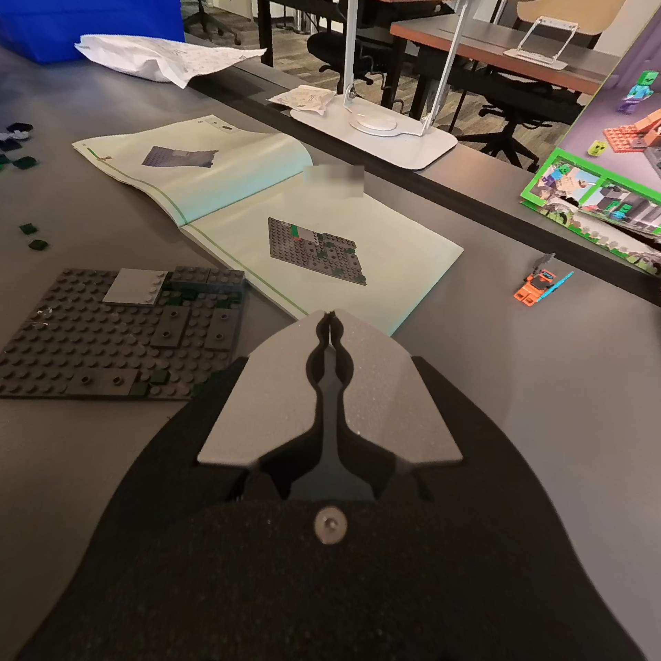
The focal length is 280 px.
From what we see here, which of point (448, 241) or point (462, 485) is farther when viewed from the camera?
point (448, 241)

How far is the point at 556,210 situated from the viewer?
318mm

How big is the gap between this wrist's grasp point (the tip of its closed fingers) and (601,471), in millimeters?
187

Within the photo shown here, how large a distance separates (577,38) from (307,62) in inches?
105.85

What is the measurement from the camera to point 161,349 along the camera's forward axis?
0.174m

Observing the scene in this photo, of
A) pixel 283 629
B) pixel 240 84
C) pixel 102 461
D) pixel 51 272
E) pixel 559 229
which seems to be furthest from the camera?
pixel 240 84

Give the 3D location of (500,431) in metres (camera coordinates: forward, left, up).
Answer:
(0.071, -0.043, -0.026)

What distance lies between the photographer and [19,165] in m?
0.263

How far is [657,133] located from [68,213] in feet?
1.718

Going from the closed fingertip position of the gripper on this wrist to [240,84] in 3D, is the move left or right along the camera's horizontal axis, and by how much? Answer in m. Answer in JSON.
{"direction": "left", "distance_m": 0.152}

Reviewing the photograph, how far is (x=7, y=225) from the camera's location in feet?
0.732

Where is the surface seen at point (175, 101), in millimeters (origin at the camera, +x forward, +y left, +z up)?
(400, 223, 331)

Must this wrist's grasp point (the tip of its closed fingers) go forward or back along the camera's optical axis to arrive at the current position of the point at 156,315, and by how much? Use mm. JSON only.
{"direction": "forward", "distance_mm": 44}

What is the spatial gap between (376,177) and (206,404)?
345mm

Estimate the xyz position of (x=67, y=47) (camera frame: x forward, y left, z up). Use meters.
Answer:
(0.428, 0.406, 0.438)

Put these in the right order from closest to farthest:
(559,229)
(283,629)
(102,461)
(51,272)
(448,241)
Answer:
(283,629) → (102,461) → (51,272) → (448,241) → (559,229)

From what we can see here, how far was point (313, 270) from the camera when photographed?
231mm

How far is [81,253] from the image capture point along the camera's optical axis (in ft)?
0.708

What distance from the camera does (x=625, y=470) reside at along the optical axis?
167 millimetres

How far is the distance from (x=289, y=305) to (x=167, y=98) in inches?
16.76

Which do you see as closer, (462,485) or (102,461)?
(462,485)

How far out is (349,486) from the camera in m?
0.145

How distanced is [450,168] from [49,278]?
44.3 centimetres

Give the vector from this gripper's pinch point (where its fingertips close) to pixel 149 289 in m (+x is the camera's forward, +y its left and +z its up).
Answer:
(0.051, 0.127, 0.021)

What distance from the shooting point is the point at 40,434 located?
0.467 feet

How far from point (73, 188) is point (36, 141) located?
108 mm
